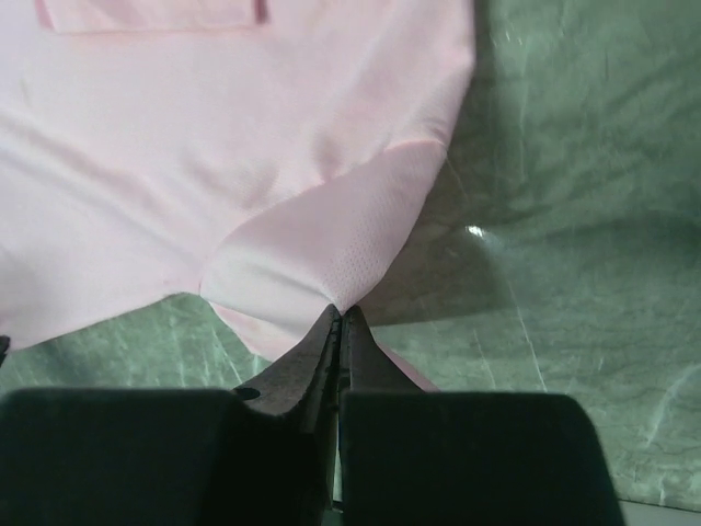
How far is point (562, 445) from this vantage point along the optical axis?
3.1 centimetres

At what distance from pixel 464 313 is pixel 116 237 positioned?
25.0 cm

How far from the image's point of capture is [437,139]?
0.556ft

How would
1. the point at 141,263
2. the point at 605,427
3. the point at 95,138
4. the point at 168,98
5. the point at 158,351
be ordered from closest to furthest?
1. the point at 605,427
2. the point at 168,98
3. the point at 95,138
4. the point at 141,263
5. the point at 158,351

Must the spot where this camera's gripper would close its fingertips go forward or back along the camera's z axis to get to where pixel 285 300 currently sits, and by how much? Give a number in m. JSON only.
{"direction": "forward", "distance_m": 0.040}

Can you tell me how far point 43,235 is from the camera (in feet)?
1.184

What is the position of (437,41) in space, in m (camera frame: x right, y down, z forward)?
(0.029, -0.080, 0.157)

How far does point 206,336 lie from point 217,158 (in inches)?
5.36

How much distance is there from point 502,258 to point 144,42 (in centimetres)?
21.1

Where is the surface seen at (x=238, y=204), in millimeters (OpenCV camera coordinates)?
(-67, -31, 239)

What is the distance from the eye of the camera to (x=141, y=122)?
247 mm

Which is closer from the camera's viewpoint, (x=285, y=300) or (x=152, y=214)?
(x=285, y=300)

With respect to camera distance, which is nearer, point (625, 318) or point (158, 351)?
point (625, 318)

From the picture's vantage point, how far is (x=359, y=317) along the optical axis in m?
0.128

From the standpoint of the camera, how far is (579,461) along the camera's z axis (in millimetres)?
31

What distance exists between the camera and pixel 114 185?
0.283 metres

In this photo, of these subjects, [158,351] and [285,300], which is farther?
[158,351]

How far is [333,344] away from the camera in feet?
0.344

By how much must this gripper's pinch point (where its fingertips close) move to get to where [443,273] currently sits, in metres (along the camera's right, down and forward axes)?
(0.043, -0.013, 0.046)

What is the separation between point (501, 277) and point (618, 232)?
0.154ft

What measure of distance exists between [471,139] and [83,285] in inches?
13.66

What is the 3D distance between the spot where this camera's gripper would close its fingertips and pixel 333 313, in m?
0.018

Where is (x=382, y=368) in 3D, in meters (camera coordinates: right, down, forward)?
(0.005, 0.022, 0.088)

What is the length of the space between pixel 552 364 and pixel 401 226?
0.300 feet

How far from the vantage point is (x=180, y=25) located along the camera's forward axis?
0.208m

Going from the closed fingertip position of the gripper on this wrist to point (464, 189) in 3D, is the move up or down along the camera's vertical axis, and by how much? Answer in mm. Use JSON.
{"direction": "up", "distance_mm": 47}

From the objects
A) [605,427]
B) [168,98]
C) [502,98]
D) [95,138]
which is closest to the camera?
[502,98]
